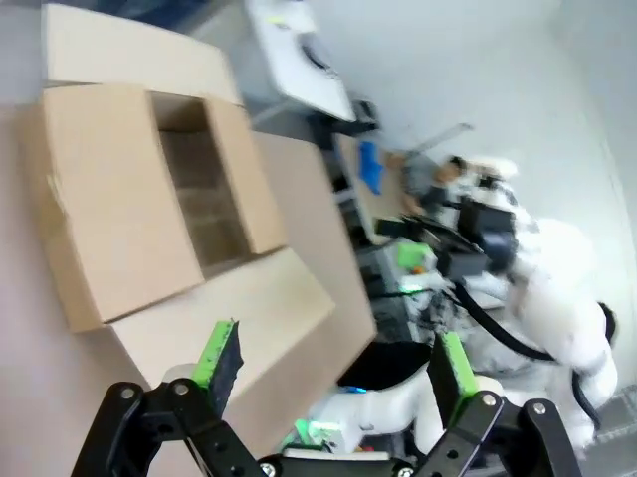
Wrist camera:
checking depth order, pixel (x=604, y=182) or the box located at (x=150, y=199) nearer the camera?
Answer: It looks like the box located at (x=150, y=199) is nearer.
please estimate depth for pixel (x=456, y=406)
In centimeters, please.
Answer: Pixel (x=456, y=406) sits about 10.1 centimeters away.
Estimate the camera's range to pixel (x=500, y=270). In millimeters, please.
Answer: Somewhere near 414 millimeters.
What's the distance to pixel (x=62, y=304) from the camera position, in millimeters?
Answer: 333 millimeters.
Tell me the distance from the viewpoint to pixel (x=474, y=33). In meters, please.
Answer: It's roughly 2.253 meters from the lens.
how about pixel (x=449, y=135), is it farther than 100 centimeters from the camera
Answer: Yes.
